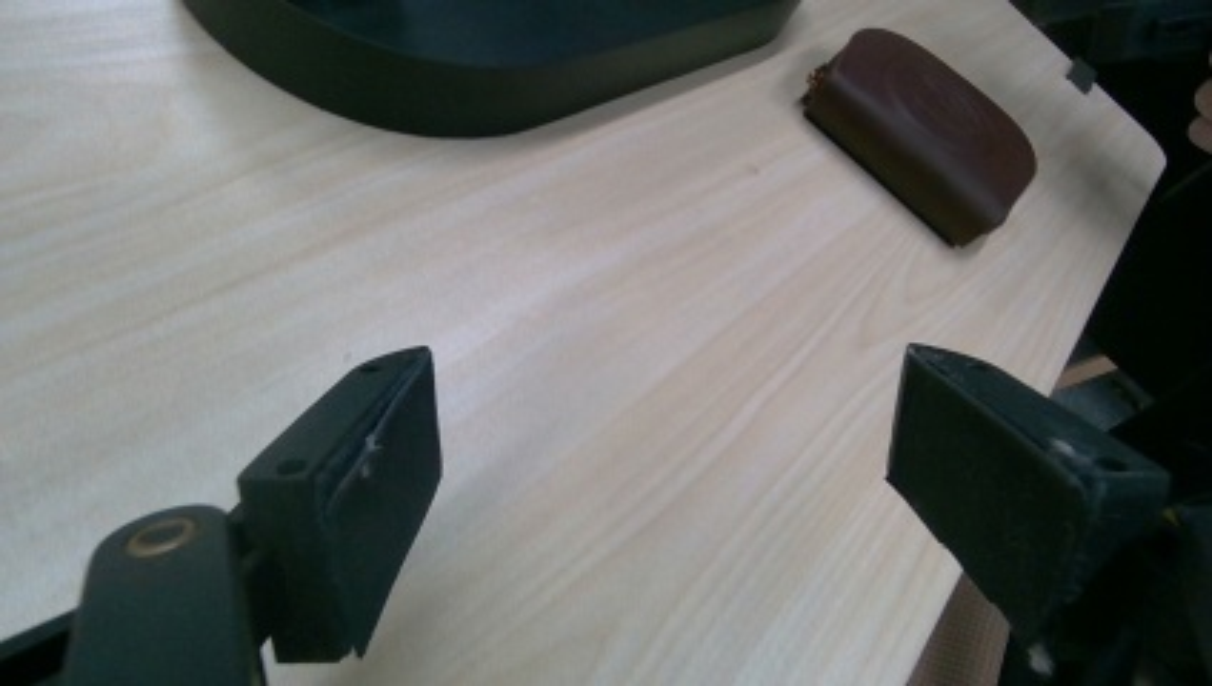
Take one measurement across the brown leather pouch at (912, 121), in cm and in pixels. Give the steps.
Physical size ≈ 9.9 cm
Opposite edges: (839, 56), (1010, 208)
Apparent size = √((1010 - 839)² + (208 - 56)²) = 229 px
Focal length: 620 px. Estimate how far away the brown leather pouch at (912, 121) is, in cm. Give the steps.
Distance = focal length · physical size / apparent size = 620 · 9.9 / 229 = 26.8 cm
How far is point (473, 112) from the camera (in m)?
0.189
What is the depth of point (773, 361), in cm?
20.5
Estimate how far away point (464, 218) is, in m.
0.184
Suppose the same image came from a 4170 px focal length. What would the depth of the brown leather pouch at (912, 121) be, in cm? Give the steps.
Distance = focal length · physical size / apparent size = 4170 · 9.9 / 229 = 180.3 cm
